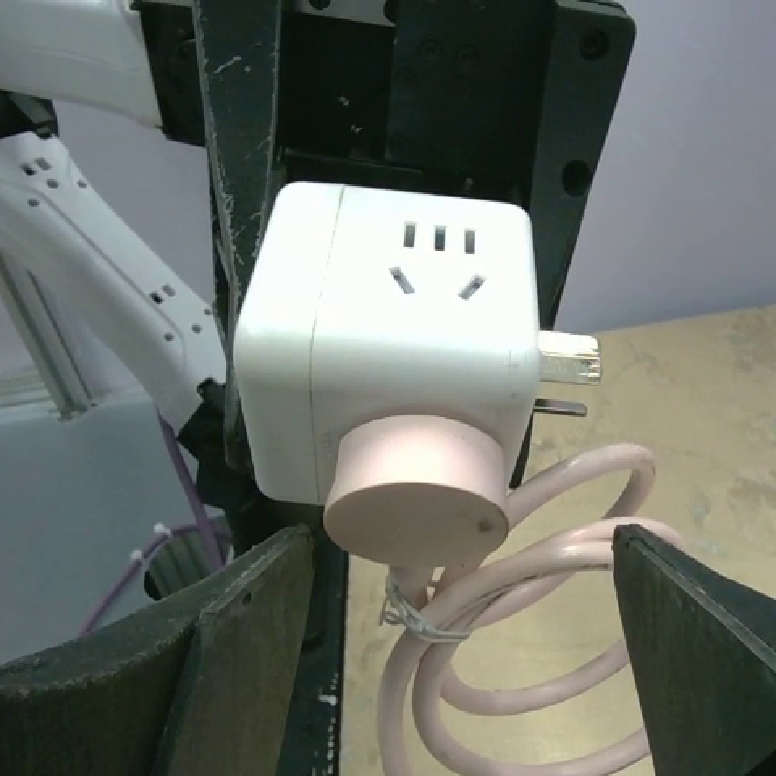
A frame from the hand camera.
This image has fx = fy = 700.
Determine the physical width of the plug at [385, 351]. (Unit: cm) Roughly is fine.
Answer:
~6cm
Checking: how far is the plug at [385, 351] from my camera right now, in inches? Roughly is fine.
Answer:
~5in
